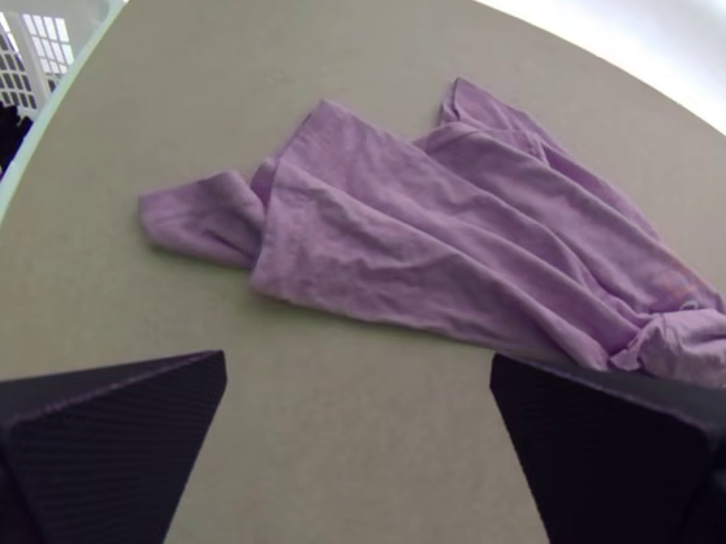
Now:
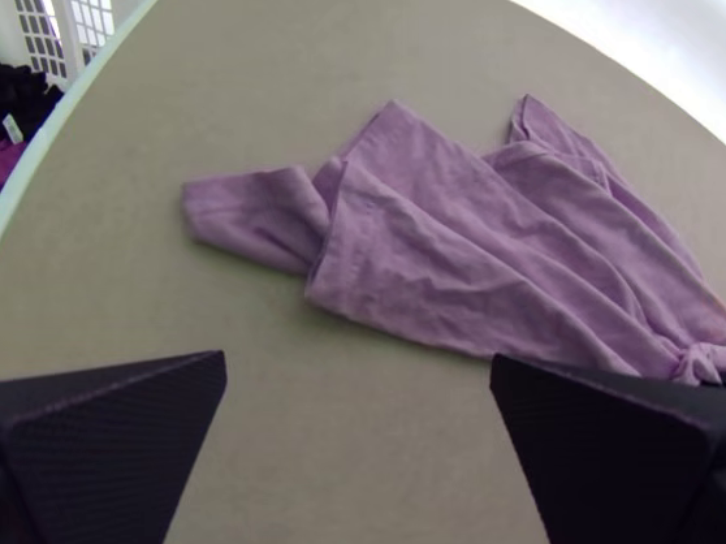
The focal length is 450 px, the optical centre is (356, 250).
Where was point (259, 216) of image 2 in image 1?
[206, 219]
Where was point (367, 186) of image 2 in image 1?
[298, 182]
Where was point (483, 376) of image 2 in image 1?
[428, 347]
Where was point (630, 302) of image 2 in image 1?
[574, 266]
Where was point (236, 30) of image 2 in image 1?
[178, 51]
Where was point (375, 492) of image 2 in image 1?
[334, 462]
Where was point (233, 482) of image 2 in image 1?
[203, 460]
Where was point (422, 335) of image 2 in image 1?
[363, 312]
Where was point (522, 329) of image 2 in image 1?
[461, 300]
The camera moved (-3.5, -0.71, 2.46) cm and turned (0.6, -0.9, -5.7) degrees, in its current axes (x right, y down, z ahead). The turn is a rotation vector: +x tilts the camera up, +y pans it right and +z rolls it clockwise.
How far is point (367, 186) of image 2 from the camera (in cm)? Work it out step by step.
Match in image 1: (298, 182)
Lens distortion: small
Corrected for the turn = (298, 182) rotated by (-0.6, 0.9, 5.7) degrees = (312, 182)
Disparity in x = 312 - 367 = -55 px
Pixels from centre = 312 - 356 = -44 px
Depth = (focal length × move right - pixels from centre × move ahead) / disparity = (450 × (-3.5) - (-44) × 2.46) / (-55) = (-1575 - (-108.24)) / (-55) = -1466.76 / (-55) = 26.7 cm
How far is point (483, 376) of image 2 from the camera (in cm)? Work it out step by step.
Match in image 1: (428, 347)
Lens distortion: too large to triangulate
Depth ≈ 27.5 cm
